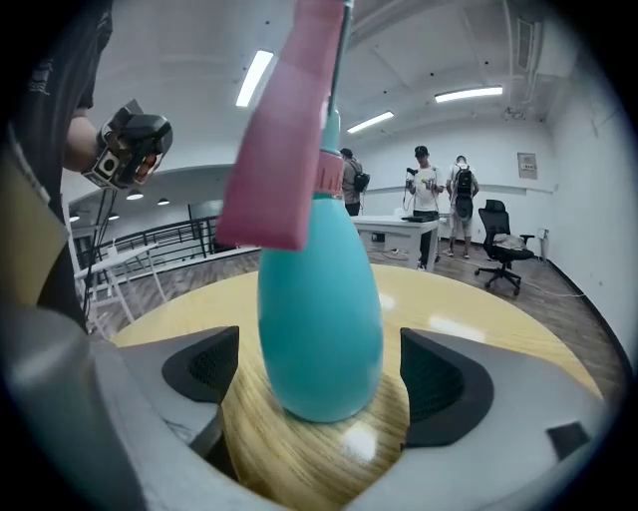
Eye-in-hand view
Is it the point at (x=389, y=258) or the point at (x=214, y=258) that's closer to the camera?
The point at (x=389, y=258)
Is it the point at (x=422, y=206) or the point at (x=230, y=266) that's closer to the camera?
The point at (x=422, y=206)
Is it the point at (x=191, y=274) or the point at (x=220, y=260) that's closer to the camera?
The point at (x=191, y=274)
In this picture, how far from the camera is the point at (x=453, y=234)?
2.43 m
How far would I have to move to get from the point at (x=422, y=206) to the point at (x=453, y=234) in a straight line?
1.39 m
